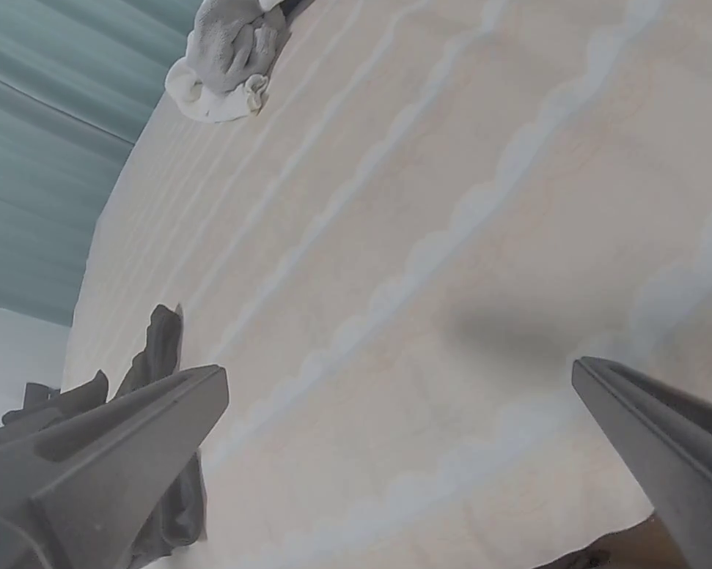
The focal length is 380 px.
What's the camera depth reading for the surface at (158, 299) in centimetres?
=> 46.0 centimetres
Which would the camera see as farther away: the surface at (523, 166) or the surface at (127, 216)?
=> The surface at (127, 216)
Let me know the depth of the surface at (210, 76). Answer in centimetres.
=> 36.7 centimetres
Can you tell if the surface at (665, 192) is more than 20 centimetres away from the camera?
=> Nope
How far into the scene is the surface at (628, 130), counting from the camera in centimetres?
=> 10.4 centimetres
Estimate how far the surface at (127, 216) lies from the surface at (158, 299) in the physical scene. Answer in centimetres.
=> 54.5 centimetres
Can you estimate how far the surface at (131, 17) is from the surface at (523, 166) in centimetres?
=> 176.4 centimetres
